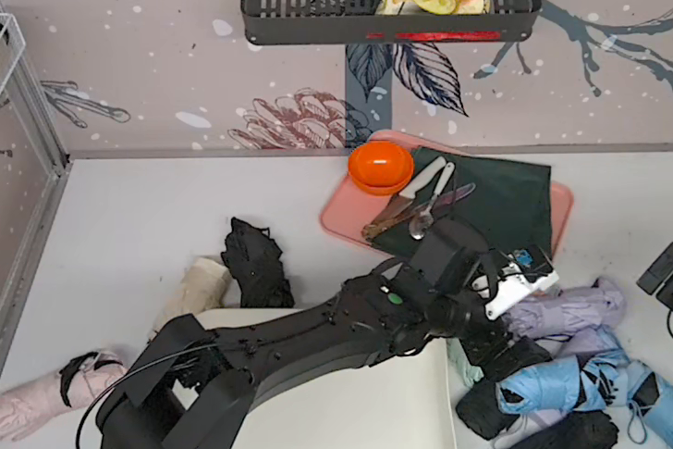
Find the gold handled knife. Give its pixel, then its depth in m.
(404, 198), 1.156 m
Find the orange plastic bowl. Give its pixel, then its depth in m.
(375, 167), 1.152 m
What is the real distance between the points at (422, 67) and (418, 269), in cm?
56.2
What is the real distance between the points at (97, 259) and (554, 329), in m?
0.707
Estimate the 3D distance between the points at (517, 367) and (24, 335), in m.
0.718
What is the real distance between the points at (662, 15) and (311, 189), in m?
0.652
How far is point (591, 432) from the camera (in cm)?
83.8
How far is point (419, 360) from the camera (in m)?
0.955
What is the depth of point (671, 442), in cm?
86.2
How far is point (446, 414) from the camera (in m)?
0.893
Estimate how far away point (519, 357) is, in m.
0.751
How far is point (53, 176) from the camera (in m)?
1.272
